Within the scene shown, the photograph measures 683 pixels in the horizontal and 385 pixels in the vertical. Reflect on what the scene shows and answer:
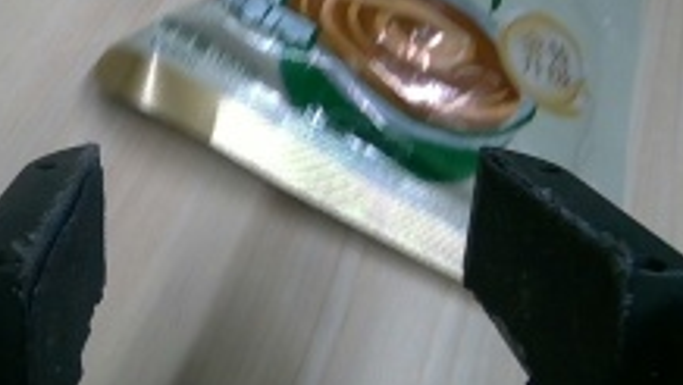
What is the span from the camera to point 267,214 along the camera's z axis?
0.15 meters

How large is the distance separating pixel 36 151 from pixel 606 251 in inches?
4.40

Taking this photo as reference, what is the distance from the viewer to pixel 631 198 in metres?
0.19

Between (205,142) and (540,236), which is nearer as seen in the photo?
(540,236)

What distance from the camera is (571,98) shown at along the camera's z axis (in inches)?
7.46

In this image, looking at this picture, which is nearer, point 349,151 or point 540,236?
point 540,236

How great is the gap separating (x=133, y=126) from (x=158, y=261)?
0.104 ft

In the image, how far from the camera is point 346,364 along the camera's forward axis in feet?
0.48

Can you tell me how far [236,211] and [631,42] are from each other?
13.0 cm

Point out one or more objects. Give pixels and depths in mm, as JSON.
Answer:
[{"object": "packet", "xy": [418, 14], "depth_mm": 169}]

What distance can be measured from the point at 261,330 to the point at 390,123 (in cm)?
5.4

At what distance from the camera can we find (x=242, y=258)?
0.15 metres

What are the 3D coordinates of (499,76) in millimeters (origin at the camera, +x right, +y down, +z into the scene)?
(38, -29, 175)

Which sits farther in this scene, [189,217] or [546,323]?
[189,217]

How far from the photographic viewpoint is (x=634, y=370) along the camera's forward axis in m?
0.08

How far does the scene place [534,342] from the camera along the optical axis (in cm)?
9.1

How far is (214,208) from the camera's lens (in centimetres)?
14.8

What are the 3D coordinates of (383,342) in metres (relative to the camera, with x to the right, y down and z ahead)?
(0.008, 0.032, 0.150)
